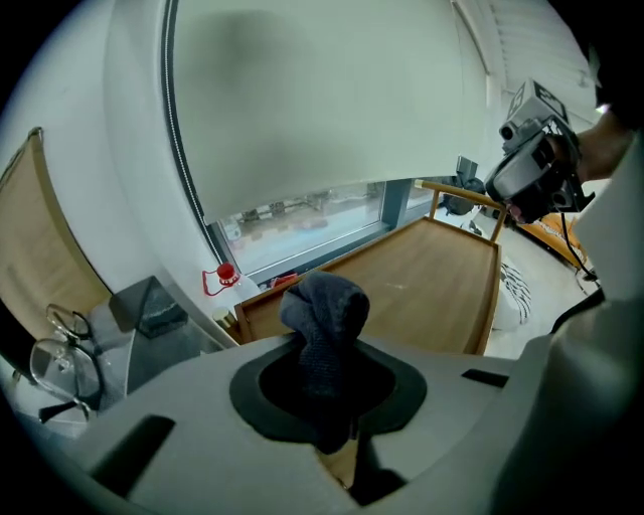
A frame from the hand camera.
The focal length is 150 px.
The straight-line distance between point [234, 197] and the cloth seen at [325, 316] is 36.1 cm.
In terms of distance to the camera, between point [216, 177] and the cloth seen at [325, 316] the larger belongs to point [216, 177].
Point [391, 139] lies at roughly 47.9 cm from the camera.
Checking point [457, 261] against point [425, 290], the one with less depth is point [425, 290].
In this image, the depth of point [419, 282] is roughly 27.0 cm.
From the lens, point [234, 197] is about 32.2 cm away.
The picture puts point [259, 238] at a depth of 81.5 cm.
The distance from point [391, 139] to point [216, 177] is 61.2 cm.
